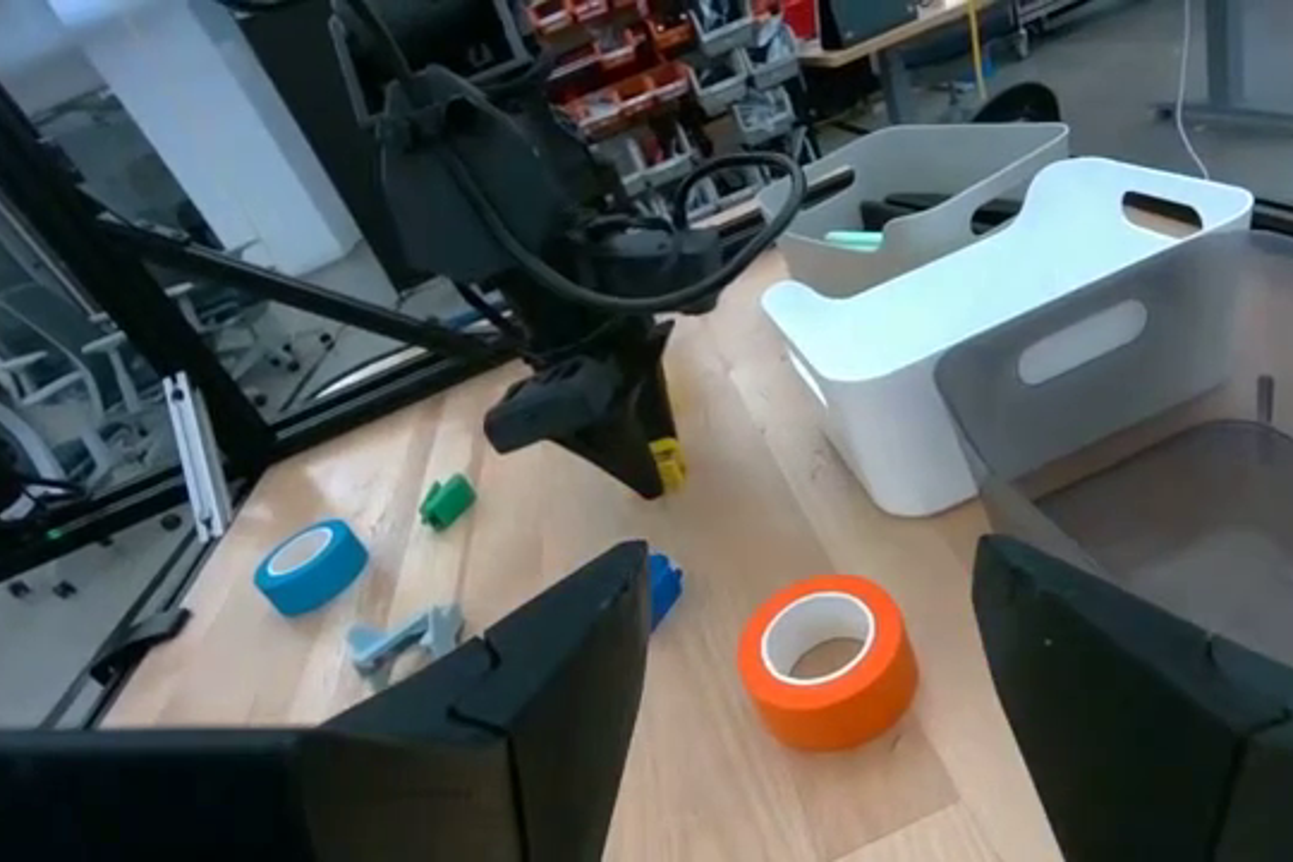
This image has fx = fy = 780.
how wide the orange tape is?
0.058 m.
Along the viewing direction, how far away is the orange tape?
0.258 m.
